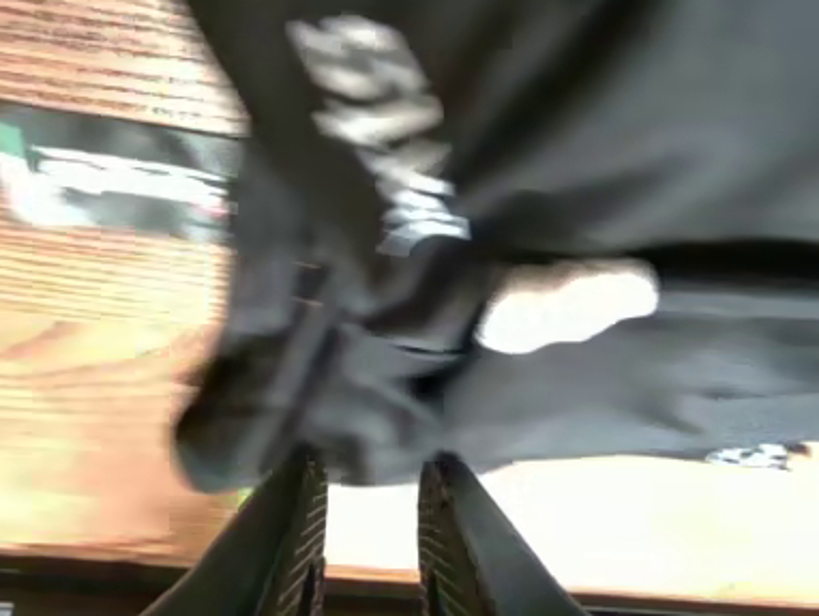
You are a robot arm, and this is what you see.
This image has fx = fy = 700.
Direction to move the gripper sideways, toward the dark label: left.
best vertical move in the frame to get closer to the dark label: up
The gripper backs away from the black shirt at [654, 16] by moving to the left.
